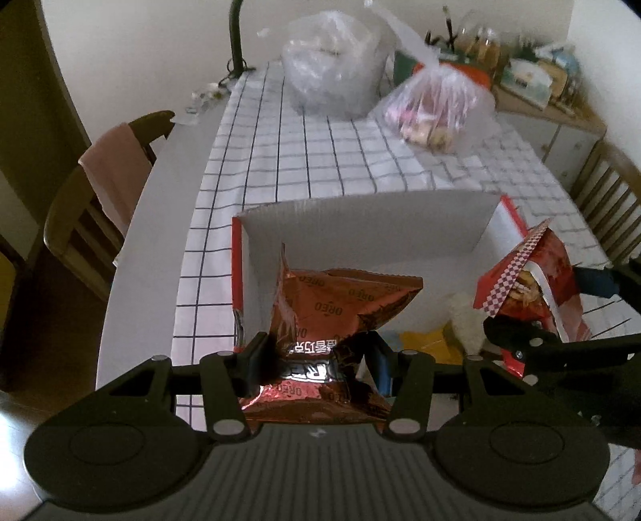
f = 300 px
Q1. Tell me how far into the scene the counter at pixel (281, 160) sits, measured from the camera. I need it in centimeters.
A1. 46.3 cm

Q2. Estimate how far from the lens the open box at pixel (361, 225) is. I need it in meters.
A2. 0.288 m

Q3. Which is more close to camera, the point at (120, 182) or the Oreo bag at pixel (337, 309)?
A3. The Oreo bag at pixel (337, 309)

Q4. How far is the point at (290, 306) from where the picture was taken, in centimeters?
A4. 13.3 cm

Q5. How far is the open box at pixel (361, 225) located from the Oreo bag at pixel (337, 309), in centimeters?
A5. 17.7 cm

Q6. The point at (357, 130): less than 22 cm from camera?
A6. Nope

